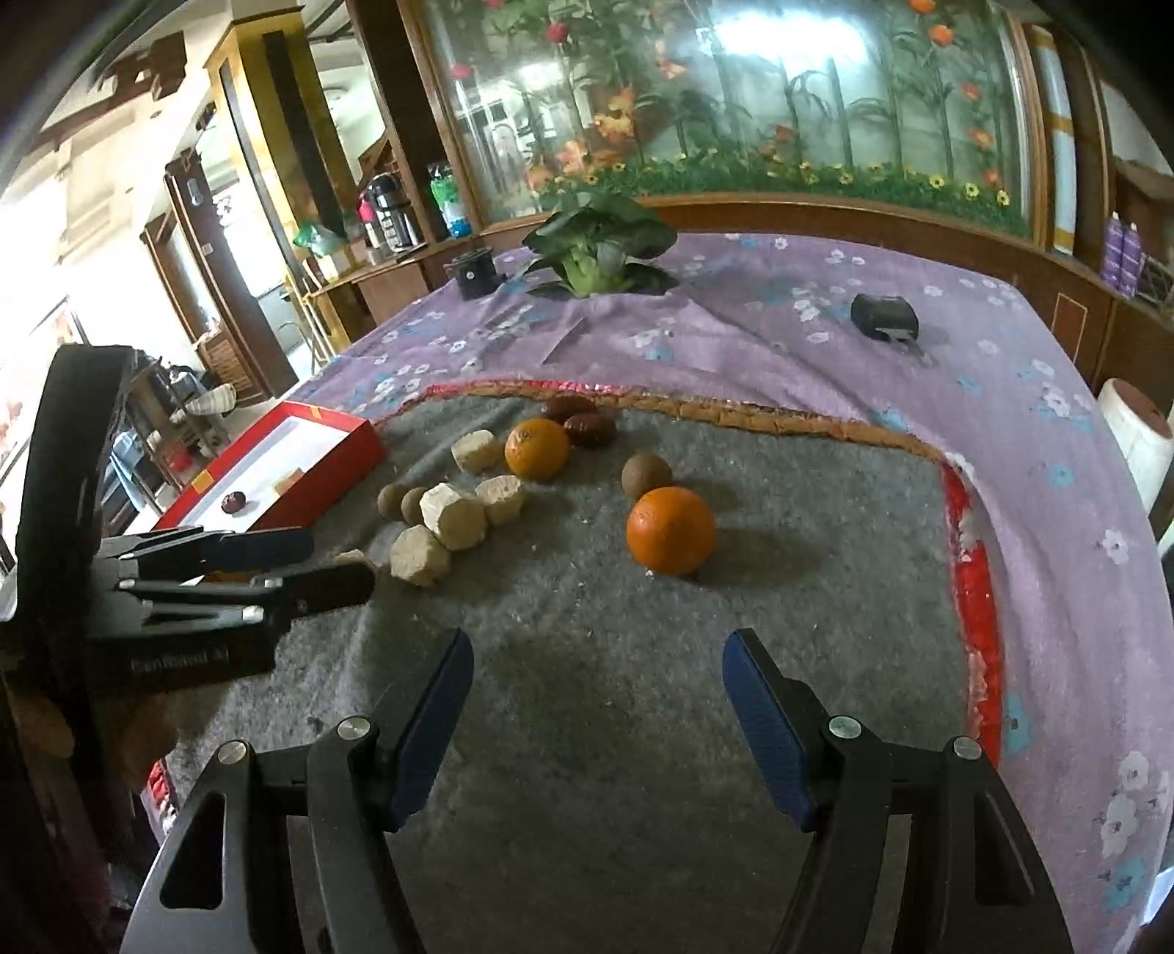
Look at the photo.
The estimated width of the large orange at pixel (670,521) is 3.4 cm.
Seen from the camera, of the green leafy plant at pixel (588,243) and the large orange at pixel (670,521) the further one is the green leafy plant.
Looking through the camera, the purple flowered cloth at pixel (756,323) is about 33.0 cm away.
